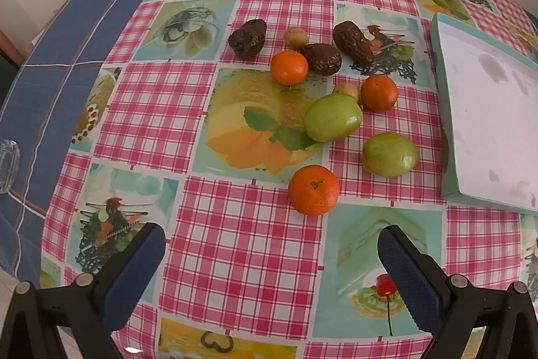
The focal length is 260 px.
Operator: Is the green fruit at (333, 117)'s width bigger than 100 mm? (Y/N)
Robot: N.
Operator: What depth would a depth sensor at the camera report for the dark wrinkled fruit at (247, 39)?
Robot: 238 mm.
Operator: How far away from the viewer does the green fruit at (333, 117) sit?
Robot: 198 mm.
